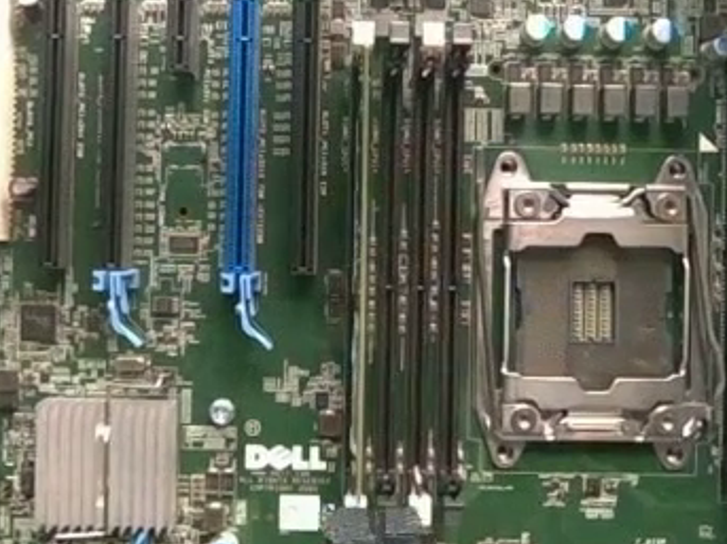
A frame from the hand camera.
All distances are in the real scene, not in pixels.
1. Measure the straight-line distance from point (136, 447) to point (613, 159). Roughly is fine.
about 7 inches
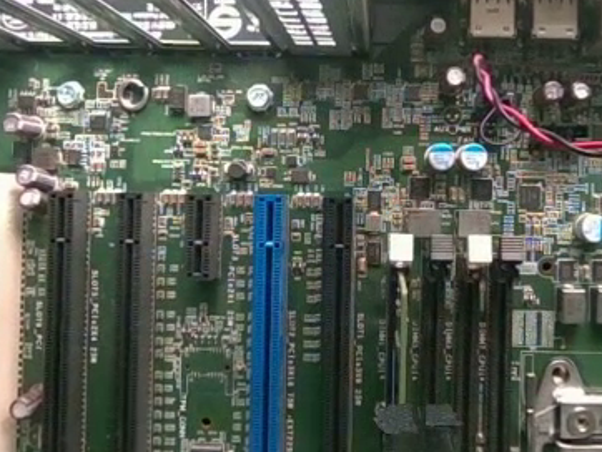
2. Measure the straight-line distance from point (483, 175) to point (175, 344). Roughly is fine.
about 4 inches
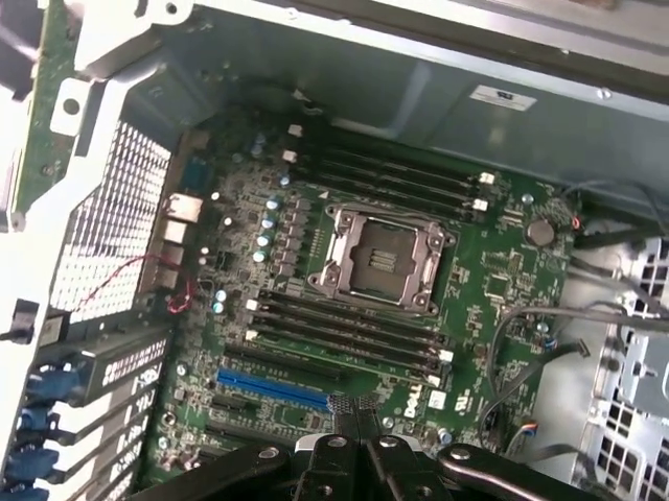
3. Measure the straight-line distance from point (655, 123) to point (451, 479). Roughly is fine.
about 8 inches
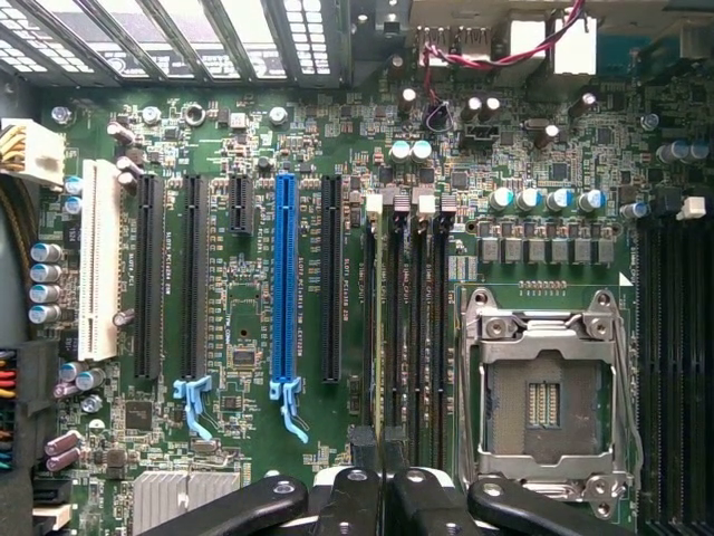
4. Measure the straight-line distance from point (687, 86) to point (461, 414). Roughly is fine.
about 7 inches
